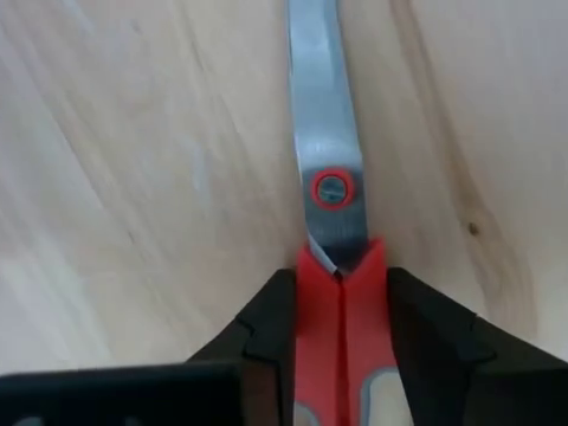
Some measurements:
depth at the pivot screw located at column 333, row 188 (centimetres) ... 8.6
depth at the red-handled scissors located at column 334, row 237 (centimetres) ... 9.0
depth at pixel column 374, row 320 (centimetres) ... 9.5
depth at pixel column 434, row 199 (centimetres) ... 8.8
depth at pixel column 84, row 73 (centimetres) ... 9.1
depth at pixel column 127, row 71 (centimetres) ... 9.0
